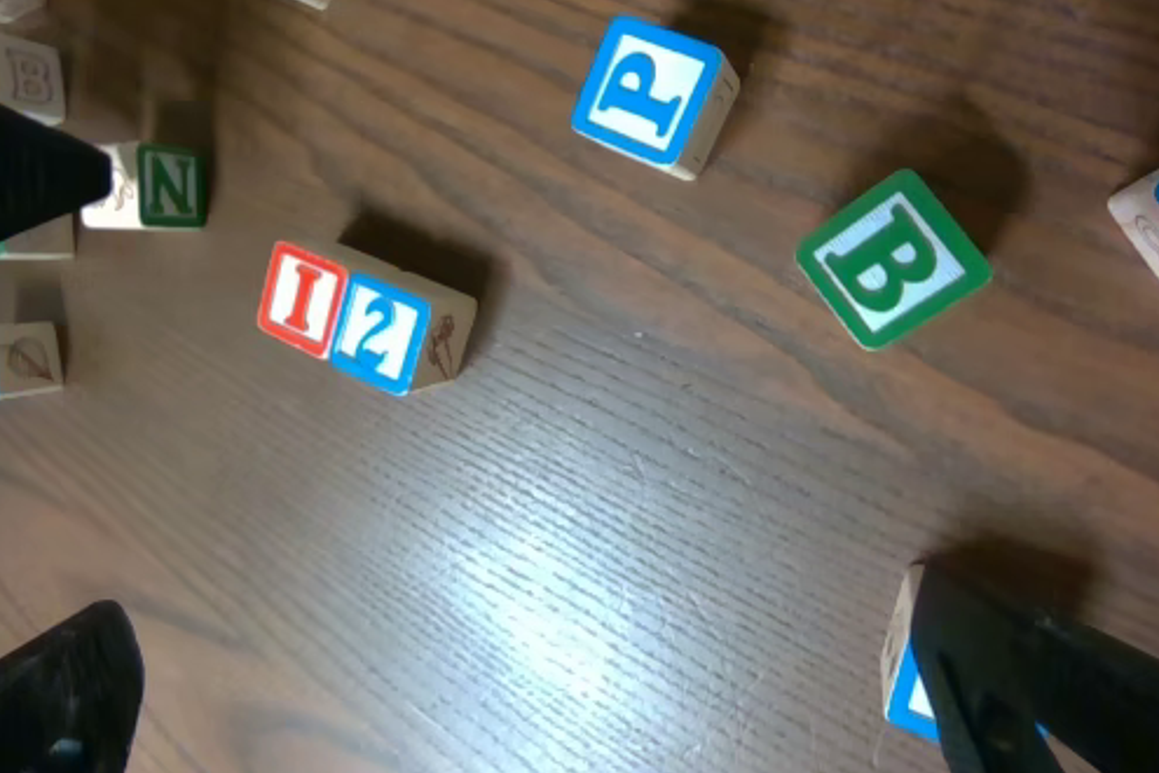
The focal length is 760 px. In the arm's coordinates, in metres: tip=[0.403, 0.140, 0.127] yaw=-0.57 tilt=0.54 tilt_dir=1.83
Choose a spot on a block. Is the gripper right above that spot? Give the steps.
Block: at (659, 94)
Spot straight below the gripper: (698, 460)
Gap right in the picture ≈ -0.006 m
Gap up in the picture ≈ 0.094 m
Picture right, in the arm's axes = (cos(yaw), sin(yaw)) = (cos(-0.57), sin(-0.57)) = (0.842, -0.540)
Picture up, in the arm's axes = (-sin(yaw), cos(yaw)) = (0.540, 0.842)
Move = gap right × picture right + gap up × picture up = -0.006 × (0.842, -0.540) + 0.094 × (0.540, 0.842) = (0.046, 0.082) m
Target = tip + move = (0.403, 0.140) + (0.046, 0.082) = (0.449, 0.222) m
Length of the move = √(0.046² + 0.082²) = 0.094 m
Lined up (within 0.02 m)? 0.094 ≥ 0.02, so no
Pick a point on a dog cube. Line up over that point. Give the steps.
Dog cube: at (3, 357)
Spot straight below the gripper: (698, 460)
Gap right in the picture ≈ -0.278 m
Gap up in the picture ≈ 0.021 m
Picture right, in the arm's axes = (cos(yaw), sin(yaw)) = (cos(-0.57), sin(-0.57)) = (0.842, -0.540)
Picture up, in the arm's axes = (-sin(yaw), cos(yaw)) = (0.540, 0.842)
Move = gap right × picture right + gap up × picture up = -0.278 × (0.842, -0.540) + 0.021 × (0.540, 0.842) = (-0.223, 0.168) m
Target = tip + move = (0.403, 0.140) + (-0.223, 0.168) = (0.180, 0.308) m
Length of the move = √((-0.223)² + 0.168²) = 0.279 m
Lined up before moving (within 0.02 m)? 0.279 ≥ 0.02, so no
